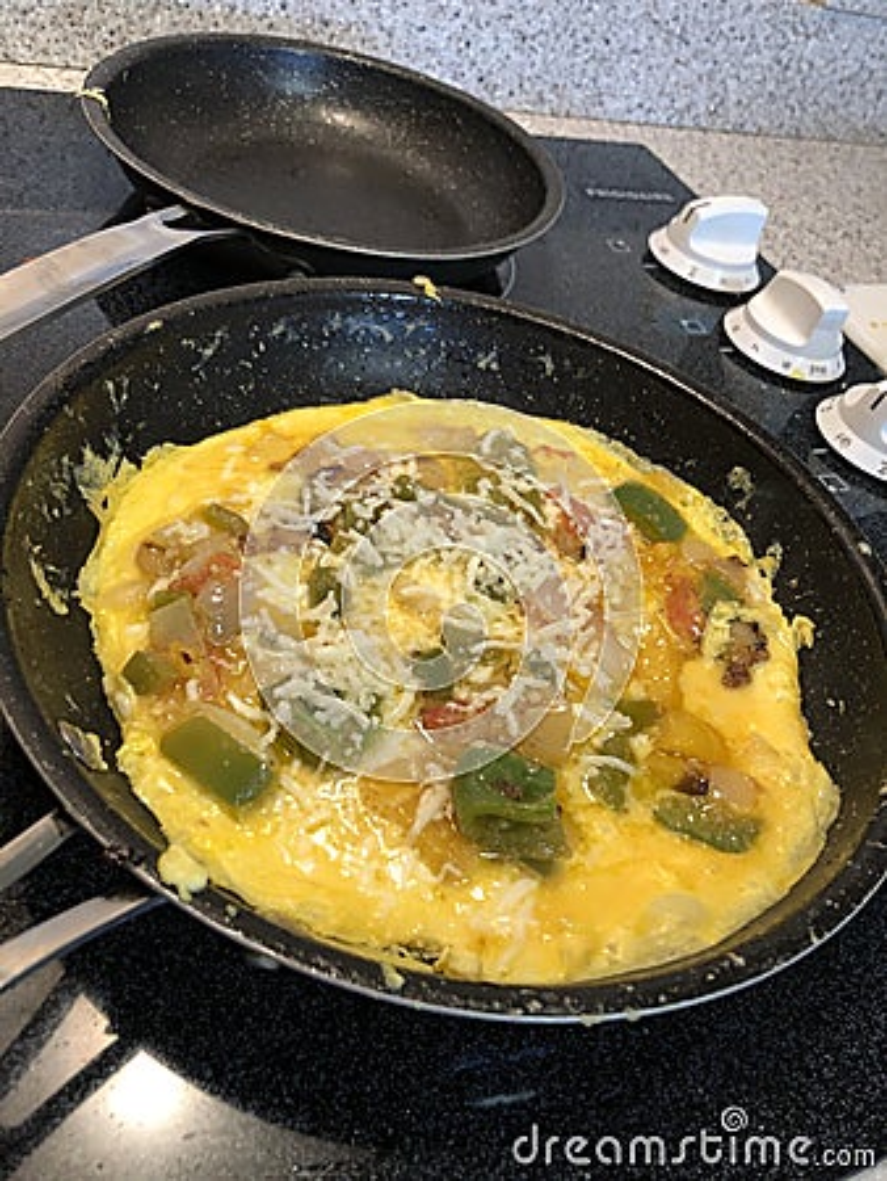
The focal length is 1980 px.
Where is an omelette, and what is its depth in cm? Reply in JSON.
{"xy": [457, 691], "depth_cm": 59.9}
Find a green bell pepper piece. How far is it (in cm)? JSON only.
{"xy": [510, 809], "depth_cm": 55.9}
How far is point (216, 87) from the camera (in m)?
0.80
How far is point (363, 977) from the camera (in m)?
0.48
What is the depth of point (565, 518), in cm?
67.7
